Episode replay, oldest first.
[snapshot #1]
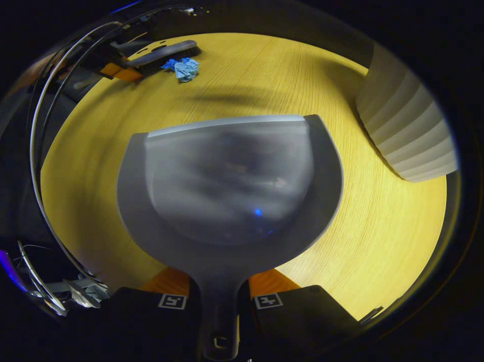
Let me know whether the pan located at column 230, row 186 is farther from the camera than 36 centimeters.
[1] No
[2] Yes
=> [1] No
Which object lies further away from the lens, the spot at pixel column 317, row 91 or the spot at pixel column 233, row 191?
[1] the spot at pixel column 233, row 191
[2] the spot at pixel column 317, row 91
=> [2] the spot at pixel column 317, row 91
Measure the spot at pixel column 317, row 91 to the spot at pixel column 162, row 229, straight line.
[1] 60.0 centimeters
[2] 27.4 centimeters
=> [2] 27.4 centimeters
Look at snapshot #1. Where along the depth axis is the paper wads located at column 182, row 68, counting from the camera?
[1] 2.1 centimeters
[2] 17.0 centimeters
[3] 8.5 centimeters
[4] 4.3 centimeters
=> [2] 17.0 centimeters
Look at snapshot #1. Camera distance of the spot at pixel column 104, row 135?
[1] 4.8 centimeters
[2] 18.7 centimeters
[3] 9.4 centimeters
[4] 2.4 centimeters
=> [2] 18.7 centimeters
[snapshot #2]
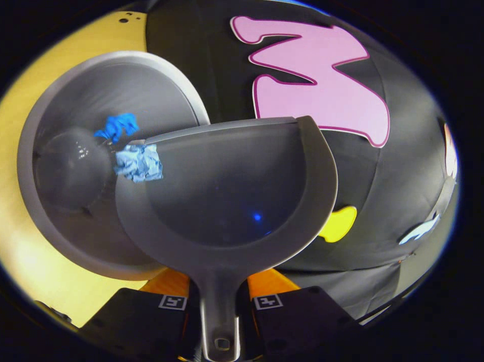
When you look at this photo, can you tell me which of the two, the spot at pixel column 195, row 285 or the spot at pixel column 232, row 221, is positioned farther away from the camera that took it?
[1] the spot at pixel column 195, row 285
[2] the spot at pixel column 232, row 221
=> [2] the spot at pixel column 232, row 221
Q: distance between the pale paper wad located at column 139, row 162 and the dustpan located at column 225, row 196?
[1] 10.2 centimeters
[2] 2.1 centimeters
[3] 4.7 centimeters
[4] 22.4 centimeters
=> [1] 10.2 centimeters
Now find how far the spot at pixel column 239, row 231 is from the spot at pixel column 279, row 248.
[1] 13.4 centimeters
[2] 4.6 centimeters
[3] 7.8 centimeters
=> [2] 4.6 centimeters
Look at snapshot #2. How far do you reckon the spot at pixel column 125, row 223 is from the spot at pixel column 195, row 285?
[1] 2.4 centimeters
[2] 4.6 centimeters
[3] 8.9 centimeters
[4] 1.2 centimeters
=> [3] 8.9 centimeters
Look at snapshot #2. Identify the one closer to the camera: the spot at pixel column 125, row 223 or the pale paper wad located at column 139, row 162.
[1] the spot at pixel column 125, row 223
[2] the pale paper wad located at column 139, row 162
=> [1] the spot at pixel column 125, row 223
